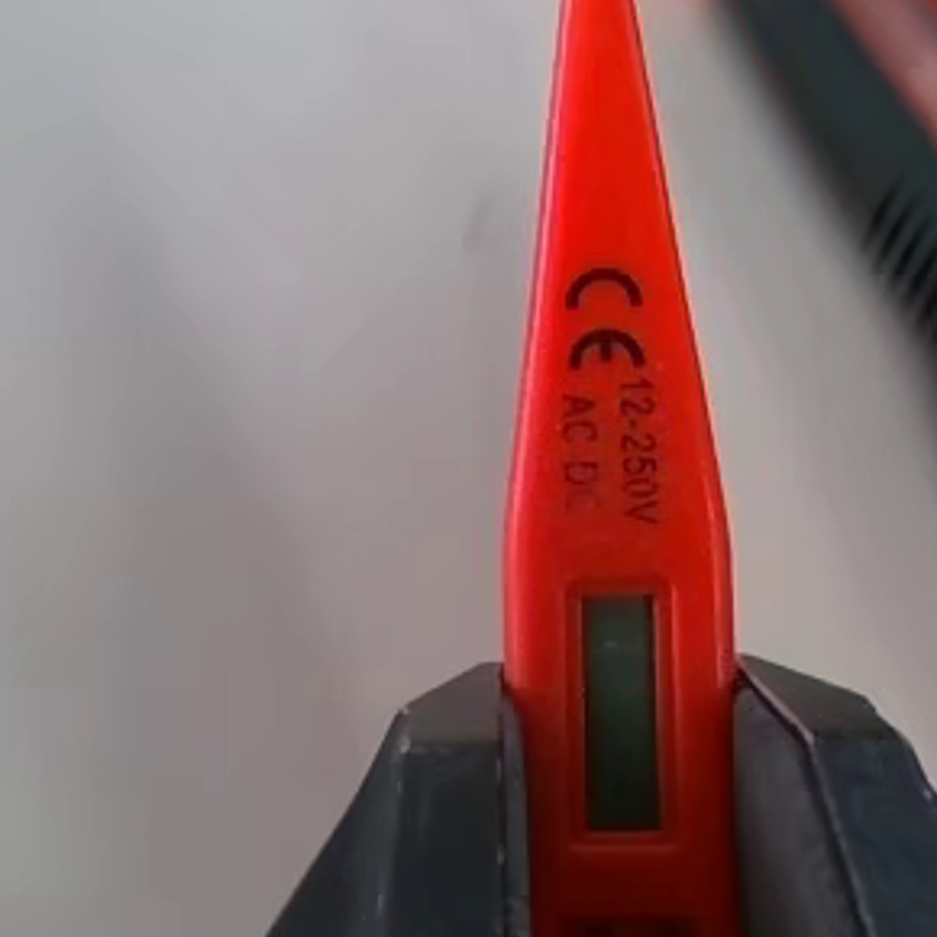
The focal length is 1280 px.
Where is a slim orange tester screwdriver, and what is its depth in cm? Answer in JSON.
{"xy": [605, 505], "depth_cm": 8.7}
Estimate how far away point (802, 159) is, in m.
0.147
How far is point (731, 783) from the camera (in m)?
0.086
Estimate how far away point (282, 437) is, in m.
0.130
